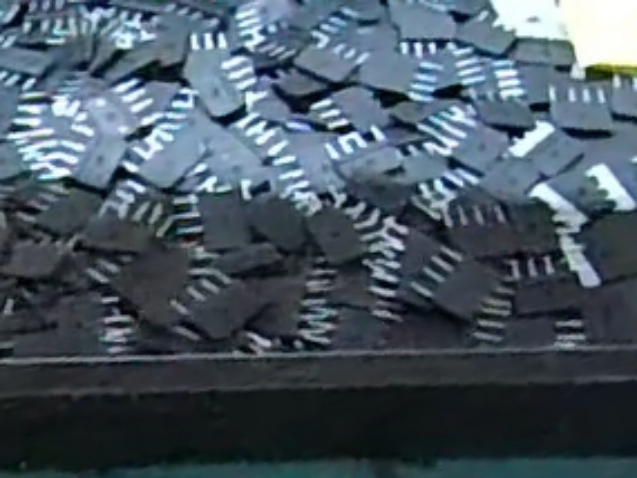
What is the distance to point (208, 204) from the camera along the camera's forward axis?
23.01 inches

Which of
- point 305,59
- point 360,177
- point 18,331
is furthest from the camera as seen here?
point 305,59

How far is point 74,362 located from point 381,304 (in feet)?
0.43

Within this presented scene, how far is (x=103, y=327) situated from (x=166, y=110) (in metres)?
0.14

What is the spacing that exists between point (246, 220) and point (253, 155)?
44 millimetres

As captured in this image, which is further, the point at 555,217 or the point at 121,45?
the point at 121,45

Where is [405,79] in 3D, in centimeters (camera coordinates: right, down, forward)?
(4.5, -8.4, 64.9)

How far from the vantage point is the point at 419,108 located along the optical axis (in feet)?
2.07

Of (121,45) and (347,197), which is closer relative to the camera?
(347,197)

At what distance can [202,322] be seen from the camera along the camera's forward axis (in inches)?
20.97

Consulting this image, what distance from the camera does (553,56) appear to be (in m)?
0.66

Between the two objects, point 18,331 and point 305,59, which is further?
point 305,59

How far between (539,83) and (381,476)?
0.818ft

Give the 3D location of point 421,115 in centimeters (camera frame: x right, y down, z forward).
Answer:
(5.2, -6.3, 62.7)

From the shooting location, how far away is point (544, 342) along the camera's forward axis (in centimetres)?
52.7

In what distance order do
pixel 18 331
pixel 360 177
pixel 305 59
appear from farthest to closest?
pixel 305 59
pixel 360 177
pixel 18 331

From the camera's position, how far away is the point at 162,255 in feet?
1.82

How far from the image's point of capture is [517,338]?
526 millimetres

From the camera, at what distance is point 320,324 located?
20.90 inches

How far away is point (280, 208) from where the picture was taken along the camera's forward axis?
22.86 inches

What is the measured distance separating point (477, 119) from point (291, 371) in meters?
0.18

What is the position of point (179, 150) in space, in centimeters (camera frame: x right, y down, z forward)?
(-6.8, -4.3, 61.0)

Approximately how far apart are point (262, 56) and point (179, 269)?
15.8 cm
